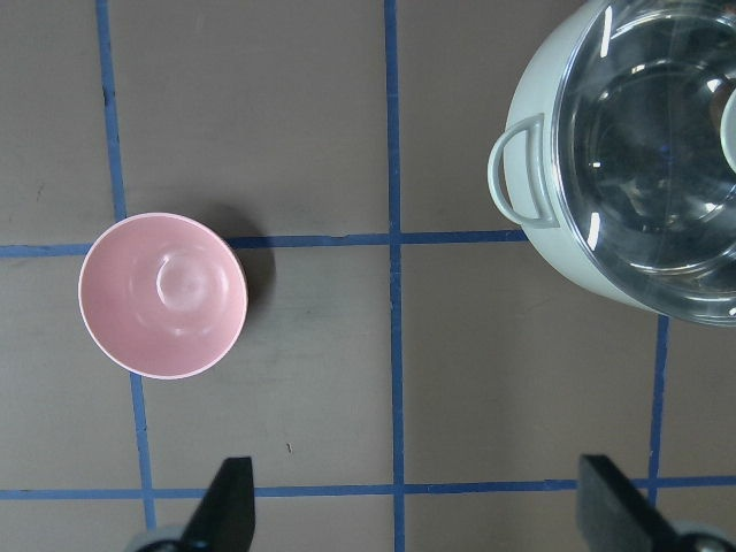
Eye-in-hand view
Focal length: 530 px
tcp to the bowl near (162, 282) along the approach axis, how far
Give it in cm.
31.3 cm along the approach axis.
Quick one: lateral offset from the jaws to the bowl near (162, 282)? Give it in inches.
From here, 7.7 in to the left.
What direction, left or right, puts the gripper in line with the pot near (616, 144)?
Right, I think.
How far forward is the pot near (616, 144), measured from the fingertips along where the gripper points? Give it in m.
Roughly 0.263 m.
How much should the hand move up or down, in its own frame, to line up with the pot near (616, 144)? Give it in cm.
The gripper should go 13.3 cm up.
